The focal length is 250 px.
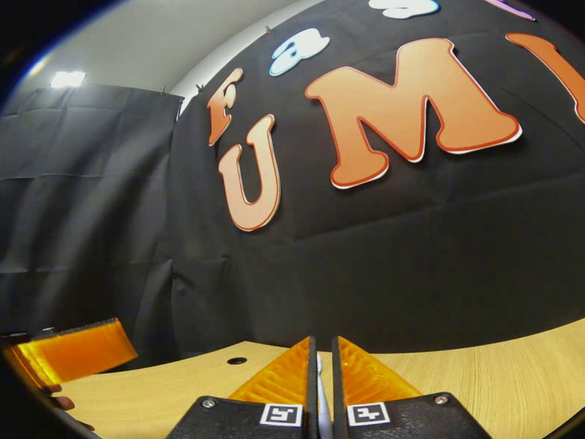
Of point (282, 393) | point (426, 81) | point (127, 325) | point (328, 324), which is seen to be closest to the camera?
point (282, 393)

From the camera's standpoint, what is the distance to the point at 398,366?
36.3 centimetres

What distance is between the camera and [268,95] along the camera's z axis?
0.625 m

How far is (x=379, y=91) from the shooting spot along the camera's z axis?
1.246 ft

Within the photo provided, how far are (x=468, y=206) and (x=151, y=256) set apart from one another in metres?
1.083

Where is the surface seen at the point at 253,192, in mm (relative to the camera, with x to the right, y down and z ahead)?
(-112, -86, 666)

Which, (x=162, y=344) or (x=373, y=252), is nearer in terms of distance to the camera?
(x=373, y=252)

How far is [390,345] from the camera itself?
415 millimetres

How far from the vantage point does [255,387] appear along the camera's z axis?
79 mm

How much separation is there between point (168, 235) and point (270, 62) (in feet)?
2.862

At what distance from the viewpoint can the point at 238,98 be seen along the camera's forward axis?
29.63 inches

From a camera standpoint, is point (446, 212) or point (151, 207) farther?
point (151, 207)

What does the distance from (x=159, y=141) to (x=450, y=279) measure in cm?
127.7

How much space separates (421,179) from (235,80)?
0.842 meters

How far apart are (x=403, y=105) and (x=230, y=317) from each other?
85.4 centimetres

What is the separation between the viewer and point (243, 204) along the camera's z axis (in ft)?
2.288

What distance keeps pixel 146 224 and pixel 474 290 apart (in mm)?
1132

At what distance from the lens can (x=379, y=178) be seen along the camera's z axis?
1.327ft

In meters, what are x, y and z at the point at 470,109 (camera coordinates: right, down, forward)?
(0.281, -0.217, 0.270)

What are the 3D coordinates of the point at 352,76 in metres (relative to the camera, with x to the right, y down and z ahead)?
(0.118, -0.354, 0.417)

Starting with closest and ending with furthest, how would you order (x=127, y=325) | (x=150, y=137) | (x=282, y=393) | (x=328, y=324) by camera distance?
(x=282, y=393) < (x=328, y=324) < (x=127, y=325) < (x=150, y=137)

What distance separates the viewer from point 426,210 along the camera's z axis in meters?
0.354

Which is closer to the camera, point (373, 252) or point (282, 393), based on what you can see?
point (282, 393)
